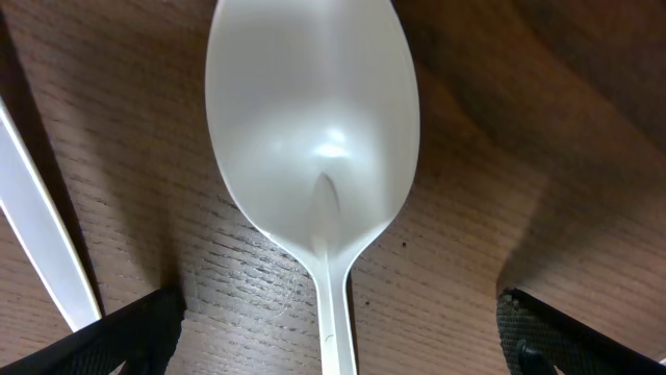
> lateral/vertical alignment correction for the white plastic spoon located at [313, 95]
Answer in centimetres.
Go 0.3 centimeters left and 5.9 centimeters up.
